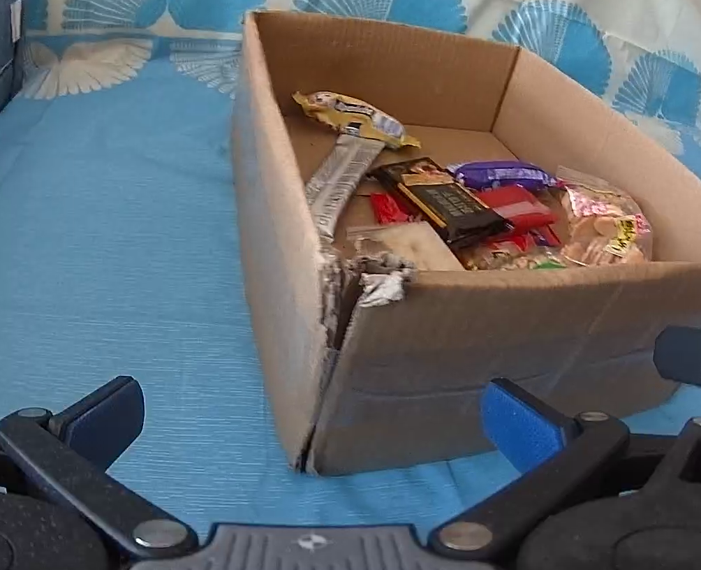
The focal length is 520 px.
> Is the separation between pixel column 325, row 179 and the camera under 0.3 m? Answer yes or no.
No
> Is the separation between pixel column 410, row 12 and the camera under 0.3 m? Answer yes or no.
No
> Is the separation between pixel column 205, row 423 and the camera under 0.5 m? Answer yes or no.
Yes
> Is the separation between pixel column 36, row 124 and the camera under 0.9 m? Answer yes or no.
Yes
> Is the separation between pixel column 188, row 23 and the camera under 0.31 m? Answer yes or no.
No
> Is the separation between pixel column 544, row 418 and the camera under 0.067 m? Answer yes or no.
No
